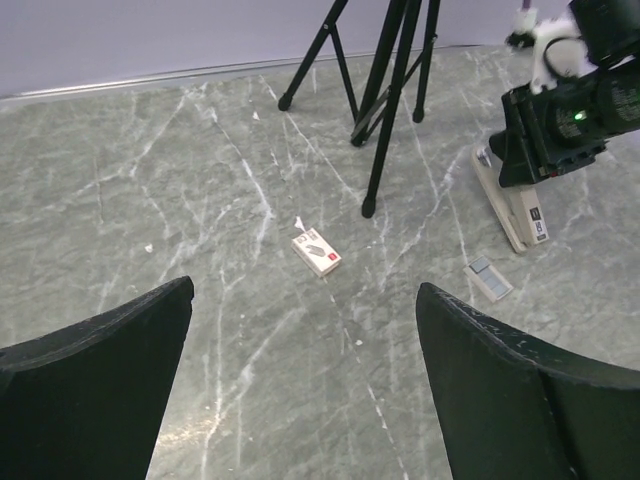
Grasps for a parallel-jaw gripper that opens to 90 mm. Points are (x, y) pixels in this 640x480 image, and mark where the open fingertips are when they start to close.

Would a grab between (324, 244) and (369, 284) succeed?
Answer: No

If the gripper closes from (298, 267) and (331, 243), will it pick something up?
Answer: Yes

